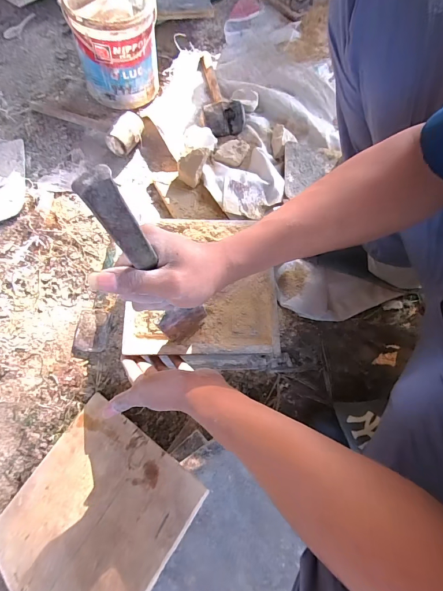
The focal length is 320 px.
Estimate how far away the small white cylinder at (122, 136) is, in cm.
73.9
